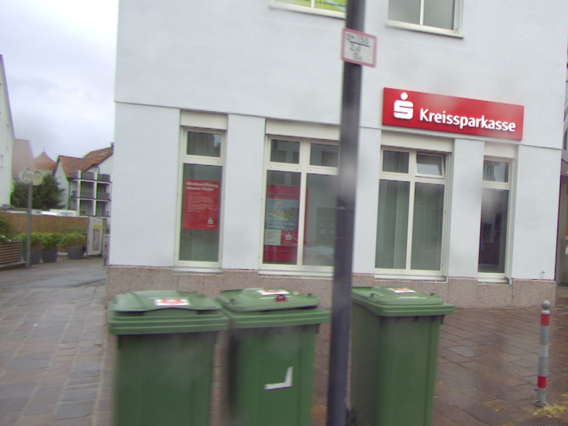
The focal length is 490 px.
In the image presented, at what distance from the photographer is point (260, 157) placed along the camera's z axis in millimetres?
9027

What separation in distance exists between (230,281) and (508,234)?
5497 millimetres

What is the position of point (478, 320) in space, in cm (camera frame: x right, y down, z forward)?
(384, 204, 911)

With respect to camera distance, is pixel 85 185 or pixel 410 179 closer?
pixel 410 179

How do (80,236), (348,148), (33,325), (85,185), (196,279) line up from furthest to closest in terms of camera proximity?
(85,185), (80,236), (196,279), (33,325), (348,148)

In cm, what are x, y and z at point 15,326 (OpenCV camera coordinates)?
(-342, 142, 692)

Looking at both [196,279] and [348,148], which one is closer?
[348,148]

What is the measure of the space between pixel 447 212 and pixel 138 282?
568 cm

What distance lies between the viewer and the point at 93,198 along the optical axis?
83.9 m

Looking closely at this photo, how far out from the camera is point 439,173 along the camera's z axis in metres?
9.36

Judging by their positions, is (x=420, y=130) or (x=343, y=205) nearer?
(x=343, y=205)

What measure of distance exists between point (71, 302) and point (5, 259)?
9808 millimetres

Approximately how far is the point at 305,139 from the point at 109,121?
323cm

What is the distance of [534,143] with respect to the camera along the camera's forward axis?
9268 millimetres

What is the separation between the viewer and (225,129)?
880cm

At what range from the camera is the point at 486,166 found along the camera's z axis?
9.58m

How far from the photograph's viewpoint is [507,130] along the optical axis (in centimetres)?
915

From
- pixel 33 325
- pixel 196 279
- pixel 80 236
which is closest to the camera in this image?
pixel 33 325

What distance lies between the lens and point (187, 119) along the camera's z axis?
887 cm

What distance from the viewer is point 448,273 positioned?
29.9 ft

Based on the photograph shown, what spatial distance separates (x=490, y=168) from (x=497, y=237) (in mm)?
1380

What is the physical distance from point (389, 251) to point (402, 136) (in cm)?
218

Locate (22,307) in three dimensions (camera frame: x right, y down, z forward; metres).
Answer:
(-4.03, 1.44, 8.36)
